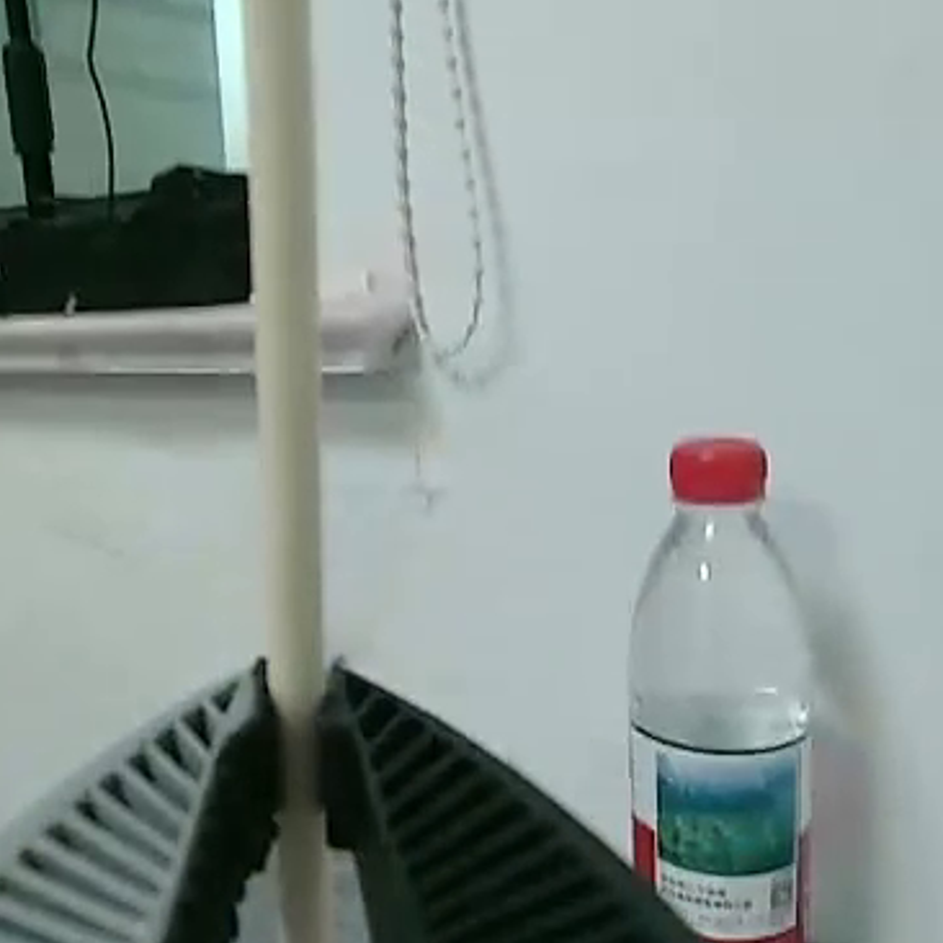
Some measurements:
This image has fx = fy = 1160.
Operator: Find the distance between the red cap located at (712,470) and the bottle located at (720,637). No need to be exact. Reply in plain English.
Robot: 58 mm
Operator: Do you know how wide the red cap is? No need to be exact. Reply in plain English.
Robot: Around 22 mm across.
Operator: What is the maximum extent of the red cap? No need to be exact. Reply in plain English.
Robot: It measures roughly 31 mm.
